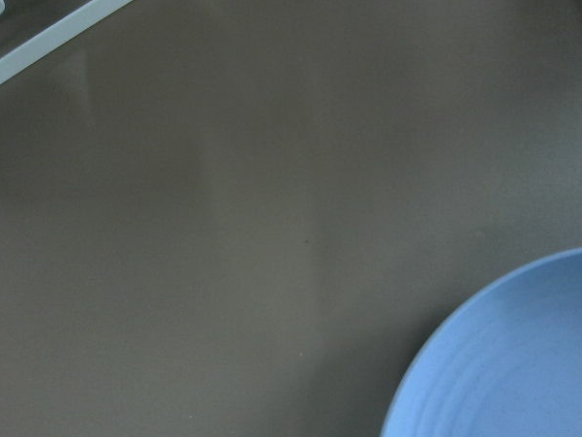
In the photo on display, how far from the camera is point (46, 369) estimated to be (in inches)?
9.03

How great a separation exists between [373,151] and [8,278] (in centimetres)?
20.2

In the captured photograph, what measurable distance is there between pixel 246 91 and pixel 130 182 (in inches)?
3.07

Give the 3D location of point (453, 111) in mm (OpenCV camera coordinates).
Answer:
(85, -56, 235)

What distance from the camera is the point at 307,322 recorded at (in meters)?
0.23

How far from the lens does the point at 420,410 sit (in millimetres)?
206

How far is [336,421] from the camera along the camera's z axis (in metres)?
0.22

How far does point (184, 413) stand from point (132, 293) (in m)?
0.07

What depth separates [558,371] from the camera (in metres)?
0.21

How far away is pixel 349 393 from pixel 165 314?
0.331 ft

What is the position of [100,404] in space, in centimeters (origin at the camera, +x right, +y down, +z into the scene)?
(-9.6, 9.4, 22.6)

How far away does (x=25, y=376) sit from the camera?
0.753ft

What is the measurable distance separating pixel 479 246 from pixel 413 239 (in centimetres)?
3.4

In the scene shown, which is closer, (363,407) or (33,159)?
(363,407)

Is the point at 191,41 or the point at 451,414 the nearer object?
the point at 451,414

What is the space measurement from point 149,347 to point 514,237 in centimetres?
19.3

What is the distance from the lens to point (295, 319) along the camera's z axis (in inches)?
8.93

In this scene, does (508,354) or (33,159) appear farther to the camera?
(33,159)

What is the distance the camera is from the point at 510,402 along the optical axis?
0.698 ft

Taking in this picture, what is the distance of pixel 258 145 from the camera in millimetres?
238

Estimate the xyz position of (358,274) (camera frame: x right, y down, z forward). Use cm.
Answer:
(3.4, 2.9, 22.8)
